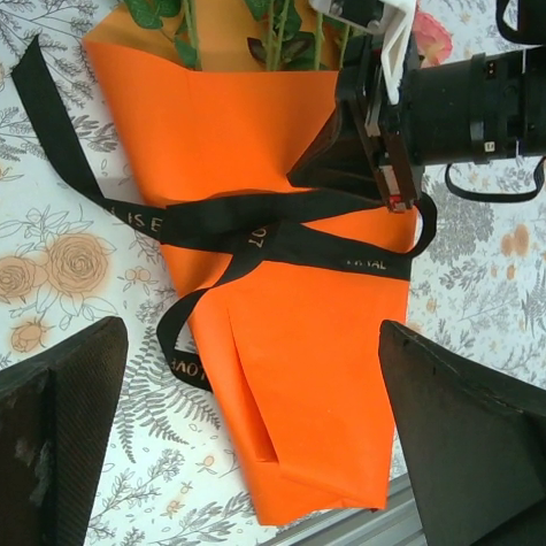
Q1. With the gripper heading straight on, would it pass within 2 centimeters of the flower stem at x=283, y=14? Return a boolean.
A1. False

Q2. Could the fingertips reach the black ribbon at x=255, y=227 only by traveling more than 30 centimeters in a straight line? Return a boolean.
A2. False

Q3. Is the claw currently positioned right of the orange paper at x=286, y=336? Return a boolean.
A3. False

Q4. From what you can see on screen, is the flower stem at x=283, y=14 up or down from the orange paper at x=286, y=336?
A4. up

